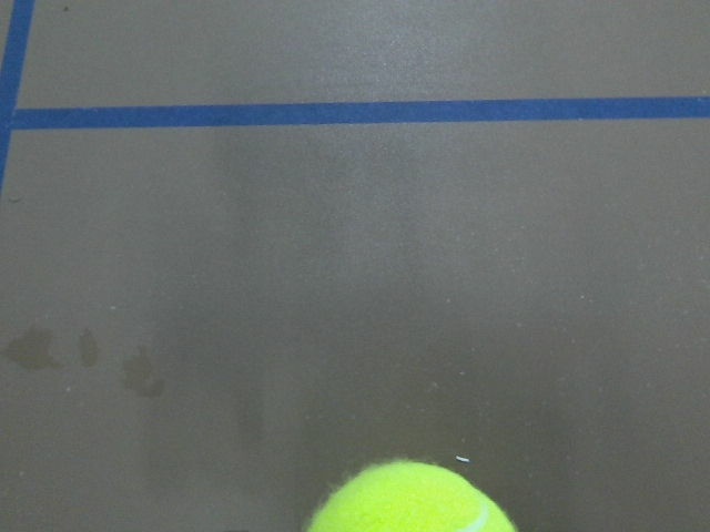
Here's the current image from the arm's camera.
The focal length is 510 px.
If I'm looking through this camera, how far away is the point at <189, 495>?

Maybe 7.5in.

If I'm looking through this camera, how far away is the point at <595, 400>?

Maybe 7.7in.

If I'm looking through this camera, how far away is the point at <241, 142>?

Maybe 8.8in.

